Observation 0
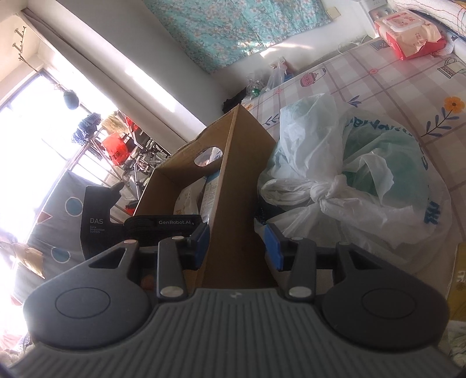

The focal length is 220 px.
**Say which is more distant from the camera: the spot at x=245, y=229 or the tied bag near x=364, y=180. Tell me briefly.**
The spot at x=245, y=229, I'd say.

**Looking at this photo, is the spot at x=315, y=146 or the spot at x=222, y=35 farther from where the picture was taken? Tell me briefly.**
The spot at x=222, y=35 is further away.

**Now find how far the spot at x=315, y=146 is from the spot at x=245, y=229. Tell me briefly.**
0.4 feet or so.

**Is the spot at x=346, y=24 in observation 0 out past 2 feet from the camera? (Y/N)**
Y.

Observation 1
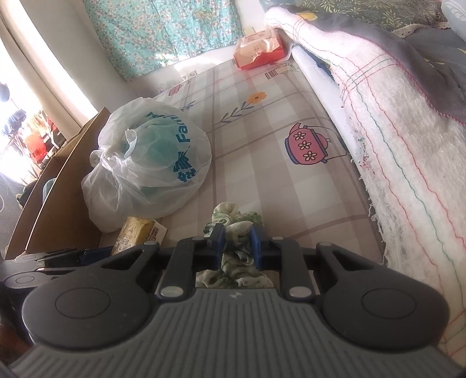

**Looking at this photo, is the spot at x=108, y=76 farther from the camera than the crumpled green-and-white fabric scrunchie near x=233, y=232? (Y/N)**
Y.

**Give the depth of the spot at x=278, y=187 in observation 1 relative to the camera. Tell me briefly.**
It's roughly 0.7 feet from the lens.

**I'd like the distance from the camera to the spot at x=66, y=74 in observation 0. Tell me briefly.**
I'd estimate 6.2 feet.

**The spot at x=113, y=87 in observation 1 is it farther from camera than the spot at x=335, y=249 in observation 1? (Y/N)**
Y.

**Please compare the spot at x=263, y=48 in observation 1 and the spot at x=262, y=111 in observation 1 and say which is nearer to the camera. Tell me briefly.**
It looks like the spot at x=262, y=111 in observation 1 is nearer.

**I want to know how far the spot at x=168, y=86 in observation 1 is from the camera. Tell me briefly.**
About 6.4 feet.

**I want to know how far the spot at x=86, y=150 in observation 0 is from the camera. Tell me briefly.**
Estimated at 7.3 feet.

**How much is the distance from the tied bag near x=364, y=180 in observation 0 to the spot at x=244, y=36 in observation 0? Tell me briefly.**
Somewhere around 5.9 feet.

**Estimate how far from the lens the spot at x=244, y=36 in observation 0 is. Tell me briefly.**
Estimated at 5.1 feet.

